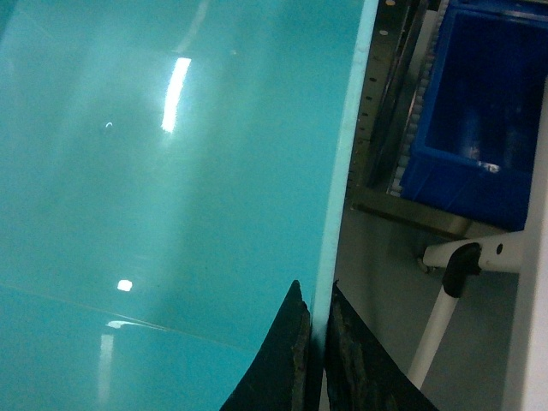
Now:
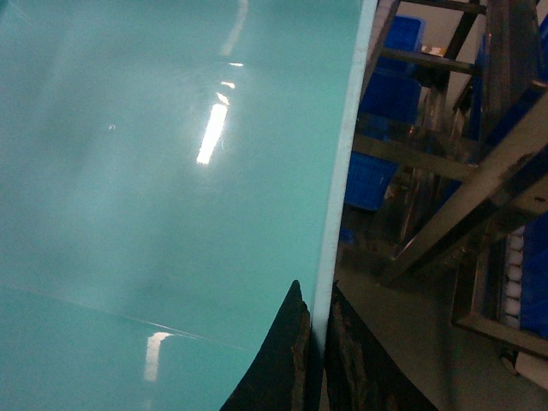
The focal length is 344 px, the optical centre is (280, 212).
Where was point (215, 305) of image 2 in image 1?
[6, 225]
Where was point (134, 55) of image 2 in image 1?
out of view
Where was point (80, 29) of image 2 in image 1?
out of view
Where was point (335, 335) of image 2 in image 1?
on the gripper
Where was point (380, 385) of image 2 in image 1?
on the gripper
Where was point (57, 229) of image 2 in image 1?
out of view
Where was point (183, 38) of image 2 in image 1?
out of view
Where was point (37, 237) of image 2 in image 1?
out of view
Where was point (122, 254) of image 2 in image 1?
out of view
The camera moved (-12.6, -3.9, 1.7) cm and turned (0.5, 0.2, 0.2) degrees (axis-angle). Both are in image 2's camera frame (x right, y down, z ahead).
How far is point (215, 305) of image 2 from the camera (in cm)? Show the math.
Match in image 1: (6, 225)
Lens distortion: small
With the camera's turn undone = (6, 225) rotated by (-0.5, -0.2, -0.2) degrees = (4, 229)
Parallax in x = 4 - 215 = -211 px
Pixels from centre = 4 - 280 = -276 px
Depth = (focal length * move right - pixels from centre * move ahead) / parallax = (344 * (-12.6) - (-276) * 1.7) / (-211) = (-4334.4 - (-469.2)) / (-211) = -3865.2 / (-211) = 18.3 cm
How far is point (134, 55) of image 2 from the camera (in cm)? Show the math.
Match in image 1: out of view, so can't triangulate
Estimated depth ≈ 22.1 cm
